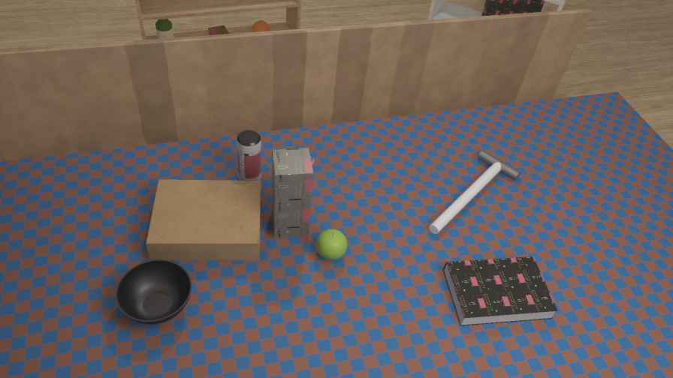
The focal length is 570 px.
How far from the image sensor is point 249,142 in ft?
4.14

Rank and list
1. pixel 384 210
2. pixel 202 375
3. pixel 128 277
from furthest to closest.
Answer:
pixel 384 210 > pixel 128 277 > pixel 202 375

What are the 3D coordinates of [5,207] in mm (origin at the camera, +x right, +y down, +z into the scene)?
(-723, 40, 1249)

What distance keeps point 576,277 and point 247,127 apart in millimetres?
1047

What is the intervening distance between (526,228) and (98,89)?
1174 mm

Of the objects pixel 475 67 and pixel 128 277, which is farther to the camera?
pixel 475 67

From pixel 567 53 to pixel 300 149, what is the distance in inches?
47.92

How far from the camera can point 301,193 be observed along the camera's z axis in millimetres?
1162

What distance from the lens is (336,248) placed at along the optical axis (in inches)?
46.82

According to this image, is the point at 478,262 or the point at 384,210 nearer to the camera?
the point at 478,262

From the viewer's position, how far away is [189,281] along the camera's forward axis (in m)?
1.10

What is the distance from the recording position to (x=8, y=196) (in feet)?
4.17

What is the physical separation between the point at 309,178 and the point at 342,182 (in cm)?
26.6

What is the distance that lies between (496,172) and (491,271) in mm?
323

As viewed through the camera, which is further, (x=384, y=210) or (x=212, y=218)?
(x=384, y=210)

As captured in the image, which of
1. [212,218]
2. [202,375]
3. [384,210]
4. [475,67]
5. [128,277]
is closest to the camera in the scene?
[202,375]

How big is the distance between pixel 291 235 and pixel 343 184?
208mm

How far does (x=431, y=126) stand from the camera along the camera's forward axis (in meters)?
1.56

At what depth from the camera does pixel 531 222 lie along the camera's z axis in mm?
1355

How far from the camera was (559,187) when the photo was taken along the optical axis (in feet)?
4.74

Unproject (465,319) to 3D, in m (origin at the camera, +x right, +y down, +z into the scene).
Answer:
(0.255, 0.258, 1.131)

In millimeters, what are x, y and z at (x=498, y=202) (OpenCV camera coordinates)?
(393, 34, 1389)

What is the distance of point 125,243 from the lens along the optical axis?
1.21 m
